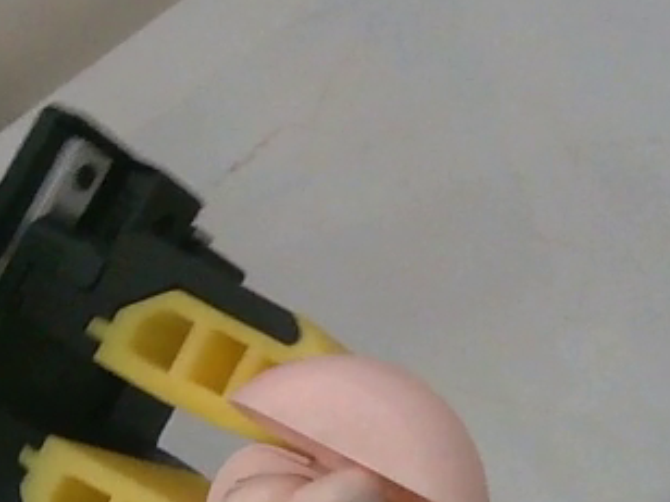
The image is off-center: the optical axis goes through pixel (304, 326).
Where is the lid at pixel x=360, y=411 located with respect to the camera? Answer as x, y, z in centimetres, with axes x right, y down, z forward.
0.8, 1.3, 12.7

